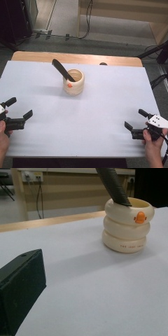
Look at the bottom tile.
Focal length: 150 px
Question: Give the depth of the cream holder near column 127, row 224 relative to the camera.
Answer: 11.5 inches

